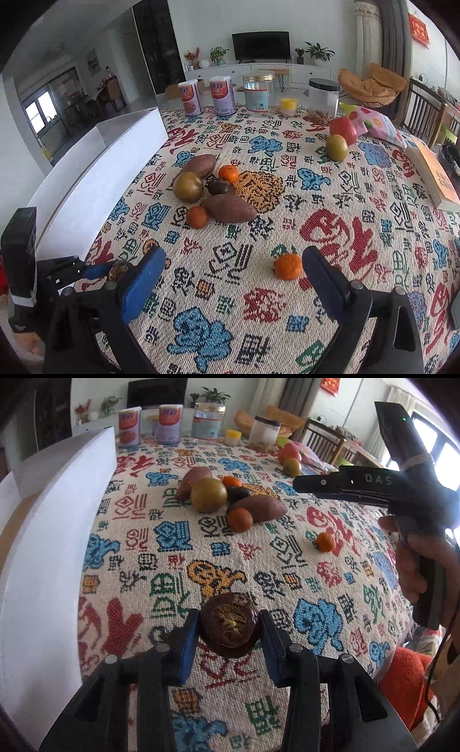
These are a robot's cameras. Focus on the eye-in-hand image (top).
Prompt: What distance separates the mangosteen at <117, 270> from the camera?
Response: approximately 16.4 centimetres

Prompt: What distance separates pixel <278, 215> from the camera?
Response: approximately 24.4 centimetres

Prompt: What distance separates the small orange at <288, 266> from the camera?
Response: approximately 17.4 centimetres

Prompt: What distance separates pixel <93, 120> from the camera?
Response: approximately 286.3 centimetres

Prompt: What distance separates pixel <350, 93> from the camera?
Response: approximately 127.7 centimetres

